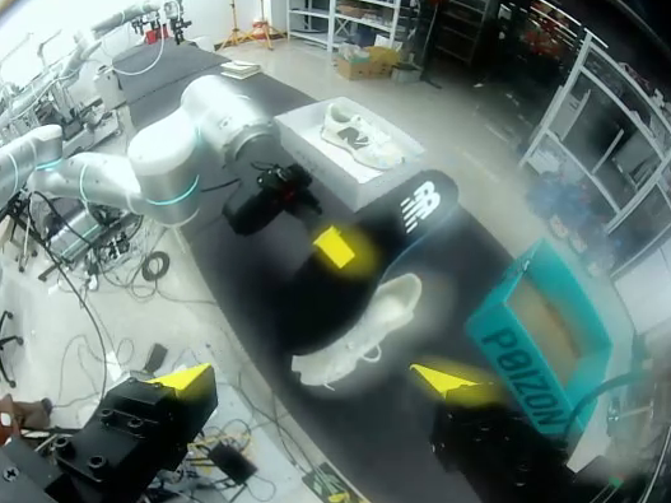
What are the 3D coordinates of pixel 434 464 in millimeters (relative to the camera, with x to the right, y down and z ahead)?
(216, 427, 395)

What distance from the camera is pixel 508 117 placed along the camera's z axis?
3.01 metres

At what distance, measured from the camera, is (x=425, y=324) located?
21.78 inches

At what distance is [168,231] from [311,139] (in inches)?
47.65

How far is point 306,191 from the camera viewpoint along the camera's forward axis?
292 mm

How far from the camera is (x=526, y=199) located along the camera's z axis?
2.07 m

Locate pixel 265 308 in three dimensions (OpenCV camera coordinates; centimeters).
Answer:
(-14.6, 11.9, 53.8)

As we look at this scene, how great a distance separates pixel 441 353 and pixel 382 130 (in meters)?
0.64

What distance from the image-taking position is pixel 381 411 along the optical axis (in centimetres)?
45.1

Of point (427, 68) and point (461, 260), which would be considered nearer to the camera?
point (461, 260)

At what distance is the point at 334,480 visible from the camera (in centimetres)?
89.0

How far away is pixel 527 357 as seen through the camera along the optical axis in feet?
1.33

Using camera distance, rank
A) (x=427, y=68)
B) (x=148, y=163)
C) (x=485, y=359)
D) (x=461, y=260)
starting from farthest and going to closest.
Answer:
(x=427, y=68)
(x=461, y=260)
(x=485, y=359)
(x=148, y=163)

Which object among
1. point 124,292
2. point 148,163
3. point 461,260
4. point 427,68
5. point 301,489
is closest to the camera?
point 148,163

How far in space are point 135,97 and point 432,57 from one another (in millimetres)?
3559

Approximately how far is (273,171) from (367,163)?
54.2 centimetres

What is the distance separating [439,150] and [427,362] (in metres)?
2.21

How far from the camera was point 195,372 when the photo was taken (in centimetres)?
8.5

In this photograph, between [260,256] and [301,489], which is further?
[301,489]

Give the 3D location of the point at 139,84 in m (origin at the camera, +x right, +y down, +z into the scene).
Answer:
(-1.264, -1.162, 1.175)

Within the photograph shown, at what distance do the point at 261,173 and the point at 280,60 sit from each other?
396.3 centimetres

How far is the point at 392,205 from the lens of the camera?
0.28 m

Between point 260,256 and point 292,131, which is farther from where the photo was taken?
point 292,131
